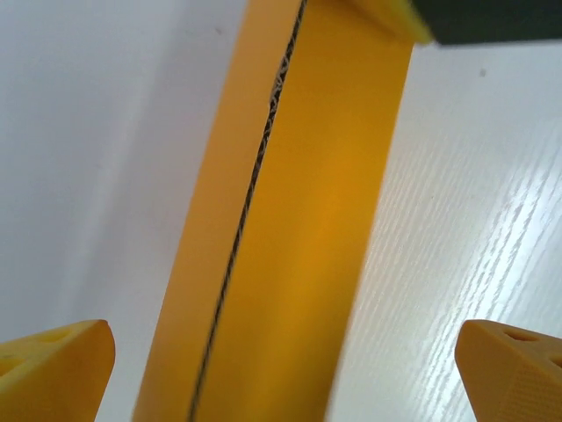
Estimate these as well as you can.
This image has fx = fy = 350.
Work out which of the spot at (28, 280) and the spot at (96, 381) is closer to the camera.
A: the spot at (28, 280) B: the spot at (96, 381)
B: the spot at (96, 381)
Work out which of the spot at (511, 333) and the spot at (115, 101) is closer to the camera.
A: the spot at (115, 101) B: the spot at (511, 333)
B: the spot at (511, 333)
Work out which of the spot at (61, 301) and the spot at (87, 378) is closer to the camera.
A: the spot at (61, 301) B: the spot at (87, 378)
B: the spot at (87, 378)
How far would I have to move to get from the spot at (43, 105) to the spot at (61, 301) in a straight line?
A: 18 inches B: 35 inches C: 5 inches D: 10 inches
C: 5 inches
So is the spot at (43, 105) further from the camera than 4 inches, would you say?
A: Yes B: No
A: Yes
